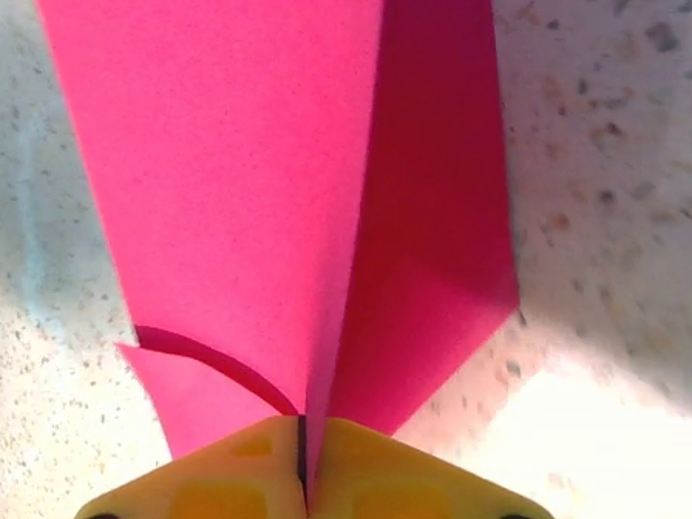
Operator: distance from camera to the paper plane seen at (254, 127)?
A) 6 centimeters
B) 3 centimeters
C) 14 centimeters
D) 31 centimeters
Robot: C) 14 centimeters
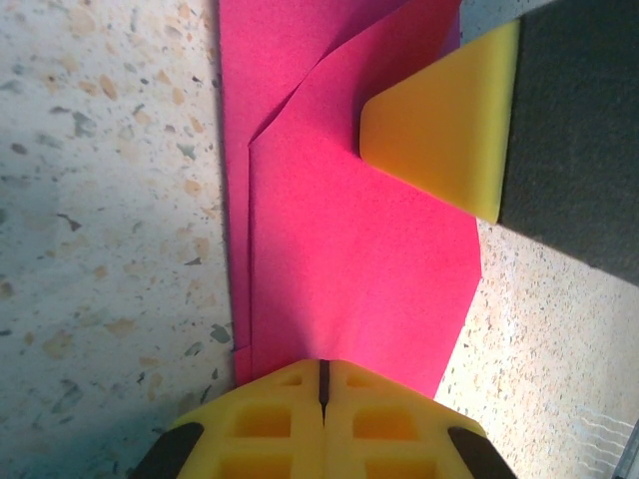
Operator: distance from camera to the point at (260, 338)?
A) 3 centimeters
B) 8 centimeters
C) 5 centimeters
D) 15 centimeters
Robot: B) 8 centimeters
